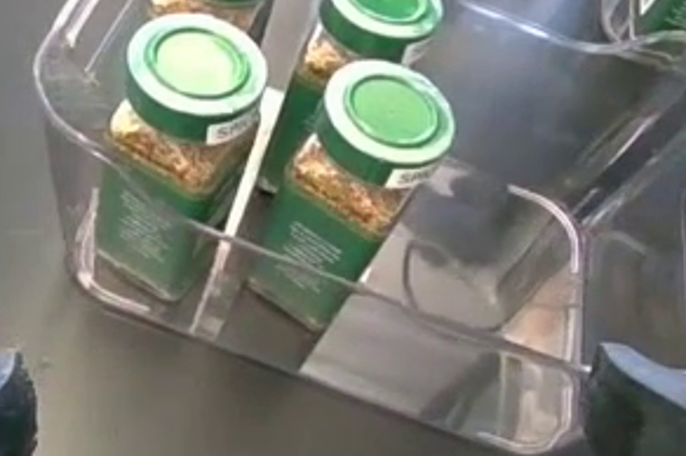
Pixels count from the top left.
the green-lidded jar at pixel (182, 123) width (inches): 2
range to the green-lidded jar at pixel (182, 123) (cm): 23
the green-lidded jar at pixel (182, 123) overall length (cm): 10
